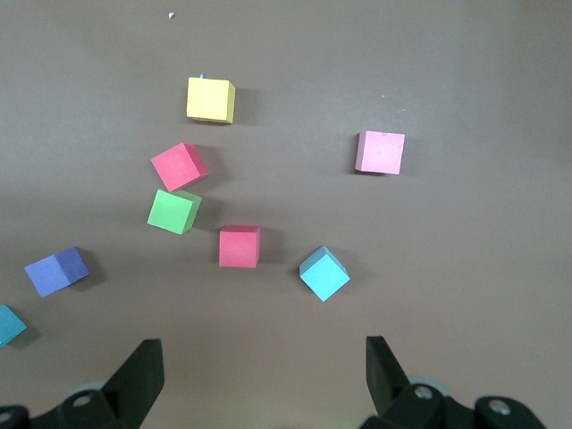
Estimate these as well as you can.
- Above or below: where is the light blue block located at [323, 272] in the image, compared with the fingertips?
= above
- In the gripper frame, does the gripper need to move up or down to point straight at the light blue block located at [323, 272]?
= down
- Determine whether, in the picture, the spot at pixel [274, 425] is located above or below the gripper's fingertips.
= below
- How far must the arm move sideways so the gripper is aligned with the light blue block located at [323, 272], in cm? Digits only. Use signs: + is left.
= -7.2
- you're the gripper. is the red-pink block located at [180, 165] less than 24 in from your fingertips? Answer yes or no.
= yes
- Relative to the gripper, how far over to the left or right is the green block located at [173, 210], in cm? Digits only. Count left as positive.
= 16.9
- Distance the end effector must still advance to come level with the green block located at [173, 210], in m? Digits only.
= 0.399
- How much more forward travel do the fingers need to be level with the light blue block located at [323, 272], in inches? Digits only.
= 15.4
